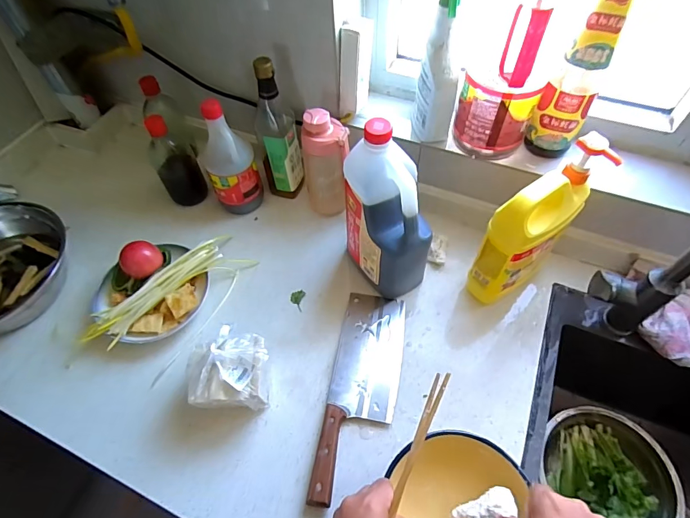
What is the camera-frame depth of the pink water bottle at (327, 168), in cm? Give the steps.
Opposite edges: (323, 108), (327, 216)
Actual size parallel to the image plane ~ 18.1 cm
Apparent size = sqrt((327 - 323)**2 + (216 - 108)**2) = 108 px
Focal length ~ 400 px
Distance from the camera = focal length * actual size / apparent size = 400 * 18.1 / 108 = 67.0 cm
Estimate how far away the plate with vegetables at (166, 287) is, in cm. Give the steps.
Opposite edges: (81, 340), (223, 257)
Actual size parallel to the image plane ~ 25.8 cm
Apparent size = sqrt((223 - 81)**2 + (340 - 257)**2) = 164 px
Distance from the camera = focal length * actual size / apparent size = 400 * 25.8 / 164 = 62.9 cm
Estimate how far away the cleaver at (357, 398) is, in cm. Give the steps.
Opposite edges: (369, 294), (326, 507)
Actual size parallel to the image plane ~ 30.2 cm
Apparent size = sqrt((369 - 326)**2 + (507 - 294)**2) = 217 px
Distance from the camera = focal length * actual size / apparent size = 400 * 30.2 / 217 = 55.7 cm
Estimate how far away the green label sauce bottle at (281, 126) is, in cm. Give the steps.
Opposite edges: (258, 57), (292, 198)
Actual size parallel to the image plane ~ 24.6 cm
Apparent size = sqrt((292 - 258)**2 + (198 - 57)**2) = 145 px
Distance from the camera = focal length * actual size / apparent size = 400 * 24.6 / 145 = 67.9 cm
